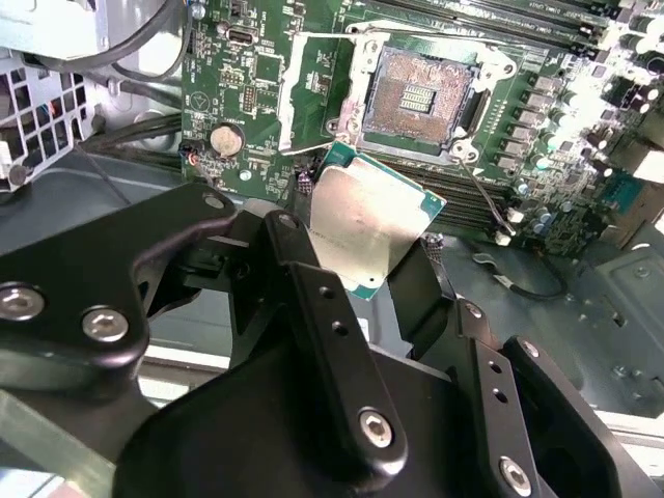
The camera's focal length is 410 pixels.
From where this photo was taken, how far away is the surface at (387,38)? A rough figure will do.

9 in

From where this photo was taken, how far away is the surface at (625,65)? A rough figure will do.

9 in

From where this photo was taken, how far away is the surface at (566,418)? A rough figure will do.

4 in

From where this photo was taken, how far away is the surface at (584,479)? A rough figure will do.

3 in

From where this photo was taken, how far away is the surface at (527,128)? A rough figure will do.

10 in

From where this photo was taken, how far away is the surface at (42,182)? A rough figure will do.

10 in

